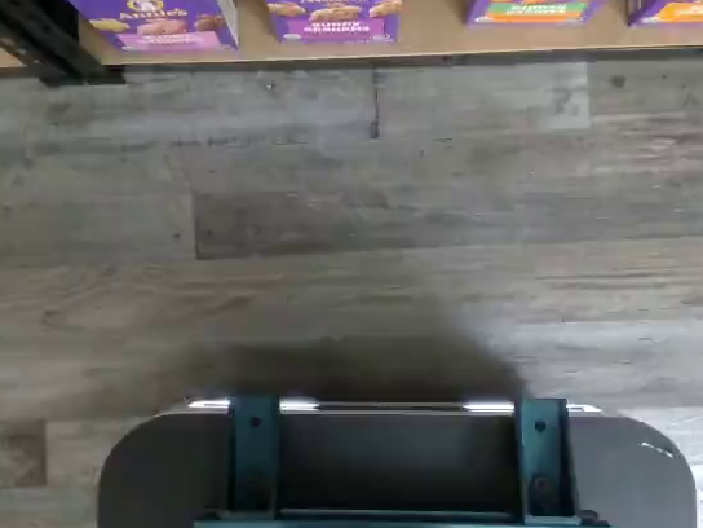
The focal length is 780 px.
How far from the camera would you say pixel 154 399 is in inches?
38.69

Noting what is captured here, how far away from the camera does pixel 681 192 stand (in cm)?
98.8

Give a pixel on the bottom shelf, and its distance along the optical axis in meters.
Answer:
(432, 38), 0.934 meters

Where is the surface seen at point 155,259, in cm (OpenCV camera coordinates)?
(-25.0, -0.6, 99.1)

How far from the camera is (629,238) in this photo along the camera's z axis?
3.234 feet

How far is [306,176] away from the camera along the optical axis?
0.993 m

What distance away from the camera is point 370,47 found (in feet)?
3.053

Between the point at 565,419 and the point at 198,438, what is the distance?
302 millimetres

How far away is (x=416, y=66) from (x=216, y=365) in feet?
1.494

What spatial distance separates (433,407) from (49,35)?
0.548m

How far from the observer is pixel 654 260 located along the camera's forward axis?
984 millimetres

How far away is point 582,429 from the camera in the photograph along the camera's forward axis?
659 millimetres

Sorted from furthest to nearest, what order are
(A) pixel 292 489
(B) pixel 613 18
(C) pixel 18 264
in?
1. (C) pixel 18 264
2. (B) pixel 613 18
3. (A) pixel 292 489

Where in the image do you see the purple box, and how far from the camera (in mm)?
[154, 11], 779 mm

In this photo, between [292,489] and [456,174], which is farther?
[456,174]

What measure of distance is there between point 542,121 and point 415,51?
0.620 feet

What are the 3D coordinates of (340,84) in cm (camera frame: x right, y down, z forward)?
(-1.4, -22.6, 99.9)

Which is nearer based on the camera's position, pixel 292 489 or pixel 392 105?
pixel 292 489

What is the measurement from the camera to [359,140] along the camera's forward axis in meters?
0.994
